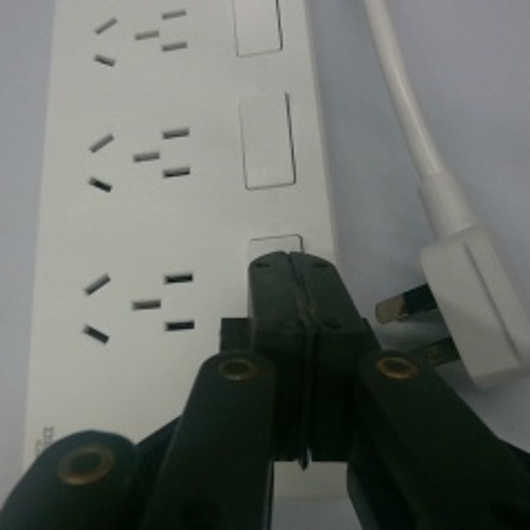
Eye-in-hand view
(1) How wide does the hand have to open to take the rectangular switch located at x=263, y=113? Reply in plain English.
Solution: I'd put it at 13 millimeters.
